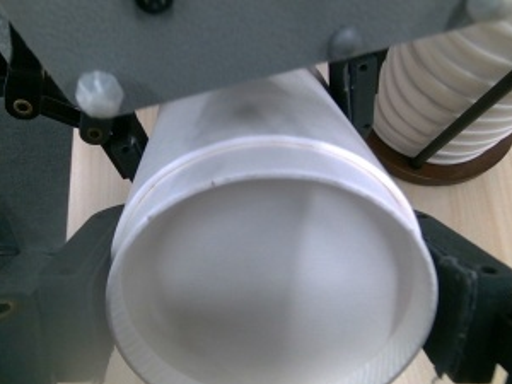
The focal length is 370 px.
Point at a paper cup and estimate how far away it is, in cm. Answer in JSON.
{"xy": [272, 296], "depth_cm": 7.5}
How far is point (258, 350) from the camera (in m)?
0.08
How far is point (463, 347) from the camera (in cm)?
7.1
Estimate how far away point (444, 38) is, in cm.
16.7
